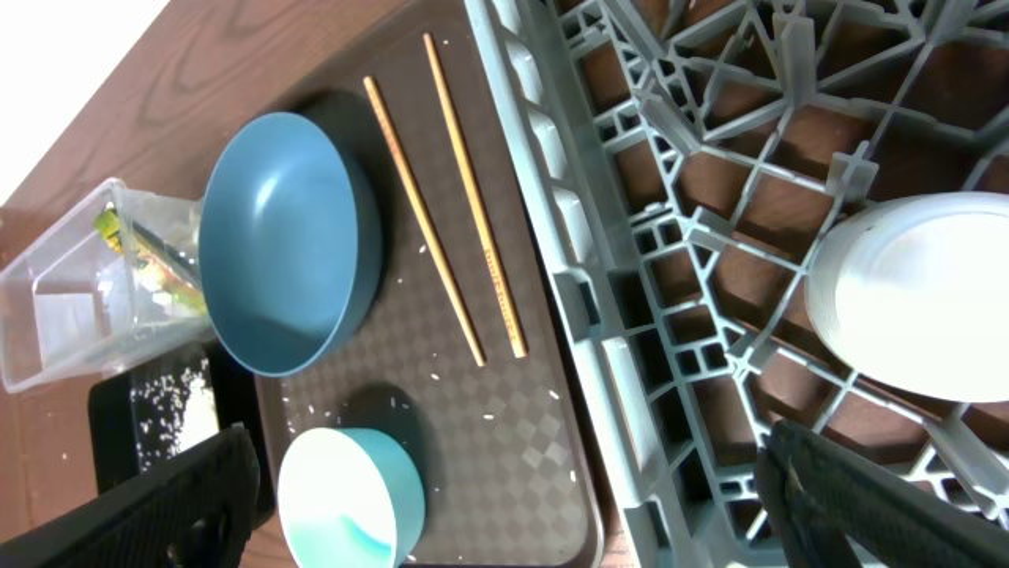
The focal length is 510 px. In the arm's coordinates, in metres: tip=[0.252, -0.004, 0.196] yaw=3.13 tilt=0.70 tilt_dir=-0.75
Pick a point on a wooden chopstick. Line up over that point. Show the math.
Wooden chopstick: pixel (418, 205)
Going straight down, the gripper lands at: (701, 356)
Error right in the picture ≈ -0.195 m
Error up in the picture ≈ 0.094 m
Picture right, in the arm's axes = (cos(yaw), sin(yaw)) = (cos(3.13), sin(3.13)) = (-1.000, 0.012)
Picture up, in the arm's axes = (-sin(yaw), cos(yaw)) = (-0.012, -1.000)
Move = error right · picture right + error up · picture up = -0.195 · (-1.000, 0.012) + 0.094 · (-0.012, -1.000) = (0.194, -0.096) m
New position = tip + move = (0.252, -0.004) + (0.194, -0.096) = (0.446, -0.100) m
Length of the move = √(0.194² + (-0.096)²) = 0.216 m
Lined up already (within 0.02 m)? 0.216 ≥ 0.02, so no
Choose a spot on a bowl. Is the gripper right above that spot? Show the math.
Bowl: pixel (289, 226)
Going straight down, the gripper lands at: (701, 356)
Error right in the picture ≈ -0.343 m
Error up in the picture ≈ 0.088 m
Picture right, in the arm's axes = (cos(yaw), sin(yaw)) = (cos(3.13), sin(3.13)) = (-1.000, 0.012)
Picture up, in the arm's axes = (-sin(yaw), cos(yaw)) = (-0.012, -1.000)
Move = error right · picture right + error up · picture up = -0.343 · (-1.000, 0.012) + 0.088 · (-0.012, -1.000) = (0.342, -0.092) m
New position = tip + move = (0.252, -0.004) + (0.342, -0.092) = (0.594, -0.096) m
Length of the move = √(0.342² + (-0.092)²) = 0.354 m
Lined up (within 0.02 m)? 0.354 ≥ 0.02, so no
